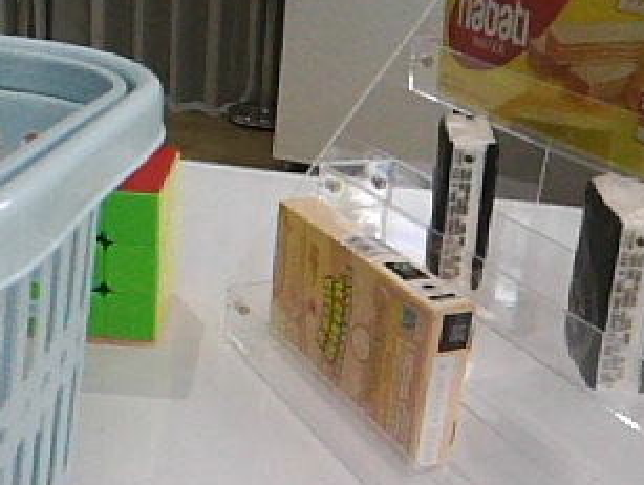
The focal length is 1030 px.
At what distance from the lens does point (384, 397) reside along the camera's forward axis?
0.492 metres

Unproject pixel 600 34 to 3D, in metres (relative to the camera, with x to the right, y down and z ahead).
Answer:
(0.125, -0.093, 0.476)

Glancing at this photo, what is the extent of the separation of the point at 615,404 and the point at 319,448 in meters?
0.148

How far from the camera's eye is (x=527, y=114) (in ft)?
1.722

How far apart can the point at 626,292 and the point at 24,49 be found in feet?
0.813

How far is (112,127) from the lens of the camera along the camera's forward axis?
1.010 ft

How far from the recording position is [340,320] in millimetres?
523

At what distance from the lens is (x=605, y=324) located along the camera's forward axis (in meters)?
0.407

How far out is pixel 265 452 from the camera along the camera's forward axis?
48.9 centimetres

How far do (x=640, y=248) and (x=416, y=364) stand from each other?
0.390 ft

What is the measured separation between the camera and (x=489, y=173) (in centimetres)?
48.6

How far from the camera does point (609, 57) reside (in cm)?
47.2

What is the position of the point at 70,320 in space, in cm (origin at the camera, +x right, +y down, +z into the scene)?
(-8.8, 2.7, 36.1)

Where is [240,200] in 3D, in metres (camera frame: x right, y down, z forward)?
(-0.066, -0.034, 0.840)

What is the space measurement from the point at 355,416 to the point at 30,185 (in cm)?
30.3

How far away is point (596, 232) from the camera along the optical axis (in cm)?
41.4

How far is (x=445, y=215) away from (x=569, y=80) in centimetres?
8.5
